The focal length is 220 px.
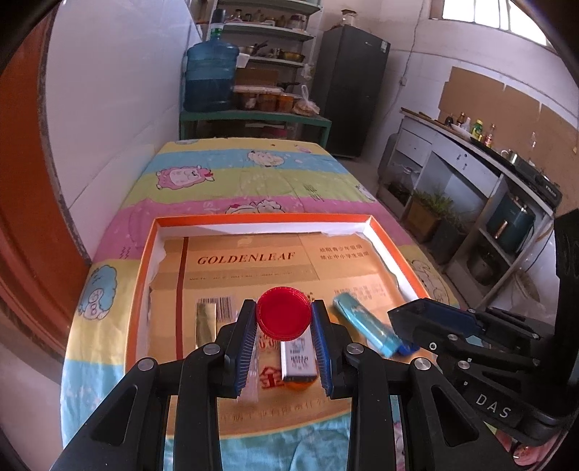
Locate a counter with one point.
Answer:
(481, 155)

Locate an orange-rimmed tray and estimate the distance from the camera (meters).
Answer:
(260, 219), 0.274 meters

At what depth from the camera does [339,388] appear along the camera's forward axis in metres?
0.065

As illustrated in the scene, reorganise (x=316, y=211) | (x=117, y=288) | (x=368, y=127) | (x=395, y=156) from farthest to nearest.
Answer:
(x=368, y=127) > (x=395, y=156) > (x=316, y=211) > (x=117, y=288)

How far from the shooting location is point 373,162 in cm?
221.0

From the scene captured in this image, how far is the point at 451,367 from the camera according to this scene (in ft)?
0.251

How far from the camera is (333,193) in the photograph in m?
0.422

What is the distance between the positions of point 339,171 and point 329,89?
1.764m

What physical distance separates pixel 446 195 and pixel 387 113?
118.7 centimetres

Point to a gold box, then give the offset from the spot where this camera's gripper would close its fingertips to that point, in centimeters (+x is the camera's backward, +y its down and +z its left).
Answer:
(205, 326), offset (-4.8, 3.4, 7.0)

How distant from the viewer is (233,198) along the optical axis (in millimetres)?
349

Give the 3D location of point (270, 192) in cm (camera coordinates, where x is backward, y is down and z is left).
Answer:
(-38.0, -9.6, 2.6)

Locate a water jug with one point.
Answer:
[210, 77]

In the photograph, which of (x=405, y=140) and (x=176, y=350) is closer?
(x=176, y=350)

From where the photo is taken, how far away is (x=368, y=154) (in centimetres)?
225.4

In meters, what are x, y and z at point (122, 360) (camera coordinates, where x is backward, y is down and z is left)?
(-0.139, 0.099, 0.143)

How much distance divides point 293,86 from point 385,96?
987 millimetres

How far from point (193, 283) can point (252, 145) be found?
1.591 ft

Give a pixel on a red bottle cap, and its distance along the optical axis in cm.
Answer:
[284,312], 11.8 cm

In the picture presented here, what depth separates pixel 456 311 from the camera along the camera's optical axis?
12.4cm

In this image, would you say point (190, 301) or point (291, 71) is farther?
point (291, 71)

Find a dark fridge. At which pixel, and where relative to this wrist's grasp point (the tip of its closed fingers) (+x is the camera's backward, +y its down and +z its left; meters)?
[352, 86], offset (-1.567, -1.610, -0.654)

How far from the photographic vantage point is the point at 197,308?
0.628 ft
